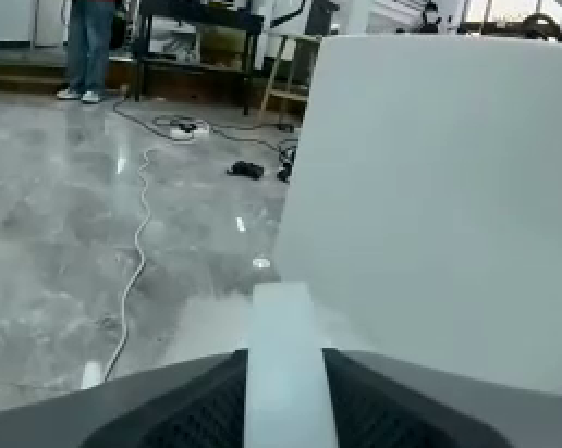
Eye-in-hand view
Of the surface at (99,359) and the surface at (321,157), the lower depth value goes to the surface at (99,359).
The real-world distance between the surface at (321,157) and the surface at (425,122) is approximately 27.9 cm.
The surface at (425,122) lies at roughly 34.3 cm from the camera.
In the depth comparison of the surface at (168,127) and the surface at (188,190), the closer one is the surface at (188,190).
